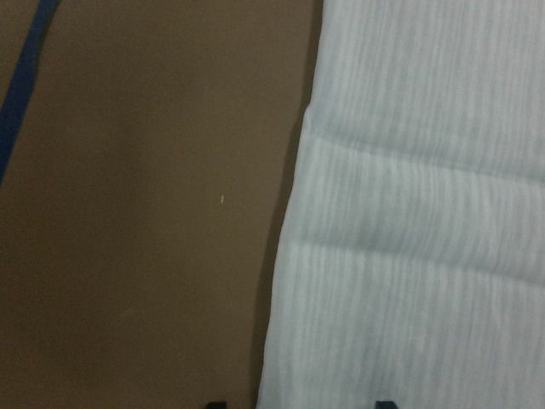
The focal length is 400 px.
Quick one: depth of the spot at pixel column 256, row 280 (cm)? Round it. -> The picture puts the spot at pixel column 256, row 280 at a depth of 15 cm.
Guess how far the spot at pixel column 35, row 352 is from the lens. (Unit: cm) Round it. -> The spot at pixel column 35, row 352 has a depth from the camera of 15 cm.
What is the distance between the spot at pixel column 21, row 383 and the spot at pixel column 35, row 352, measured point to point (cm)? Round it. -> From the spot at pixel column 21, row 383 to the spot at pixel column 35, row 352 it is 1 cm.
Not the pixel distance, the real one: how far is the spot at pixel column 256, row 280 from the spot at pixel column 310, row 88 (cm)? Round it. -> Taking depth into account, the spot at pixel column 256, row 280 and the spot at pixel column 310, row 88 are 8 cm apart.
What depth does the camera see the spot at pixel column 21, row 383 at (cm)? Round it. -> The camera is separated from the spot at pixel column 21, row 383 by 14 cm.
